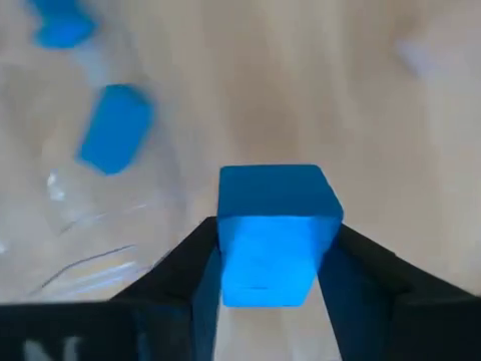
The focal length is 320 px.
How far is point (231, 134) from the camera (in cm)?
25.3
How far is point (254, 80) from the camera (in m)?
0.24
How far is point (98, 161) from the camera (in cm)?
24.1
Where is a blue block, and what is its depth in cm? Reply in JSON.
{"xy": [272, 233], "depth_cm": 8.1}
